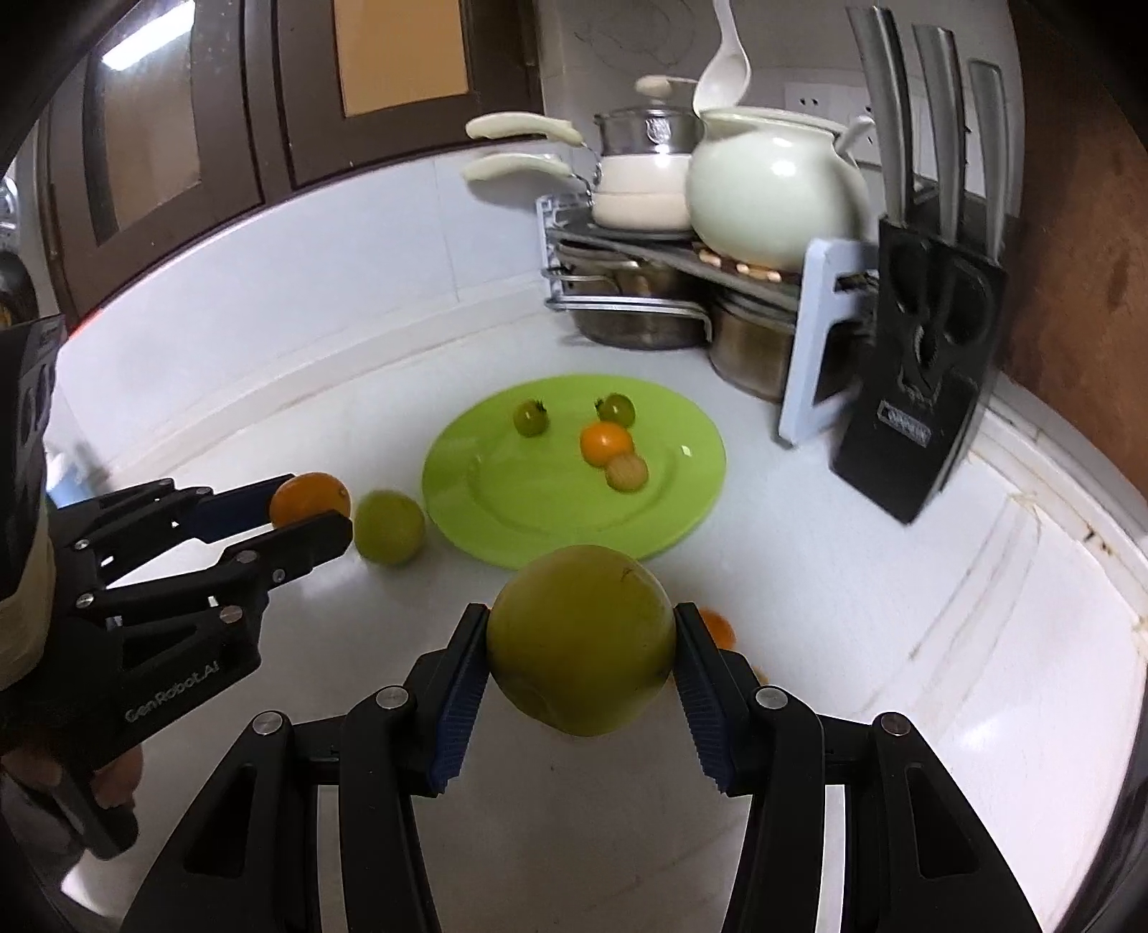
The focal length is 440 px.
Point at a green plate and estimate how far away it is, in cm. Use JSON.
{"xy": [511, 497], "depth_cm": 31.0}
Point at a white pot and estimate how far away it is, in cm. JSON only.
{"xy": [775, 179], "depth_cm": 22.3}
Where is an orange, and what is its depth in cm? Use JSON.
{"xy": [313, 494], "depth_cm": 14.7}
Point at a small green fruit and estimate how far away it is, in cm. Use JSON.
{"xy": [388, 519], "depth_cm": 25.3}
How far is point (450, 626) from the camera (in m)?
0.24
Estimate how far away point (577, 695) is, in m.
0.09
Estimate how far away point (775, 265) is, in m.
0.28
